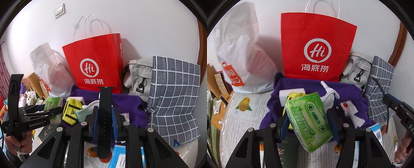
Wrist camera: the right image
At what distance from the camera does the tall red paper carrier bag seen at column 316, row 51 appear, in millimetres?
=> approx. 225 millimetres
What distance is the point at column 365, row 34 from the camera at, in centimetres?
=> approx. 25.2 centimetres
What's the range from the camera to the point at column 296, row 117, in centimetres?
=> approx. 9.2 centimetres
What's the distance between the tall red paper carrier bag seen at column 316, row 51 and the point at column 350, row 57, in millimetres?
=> approx. 162 millimetres
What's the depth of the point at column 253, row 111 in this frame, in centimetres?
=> approx. 22.7 centimetres
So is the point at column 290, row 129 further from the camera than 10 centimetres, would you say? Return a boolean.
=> true
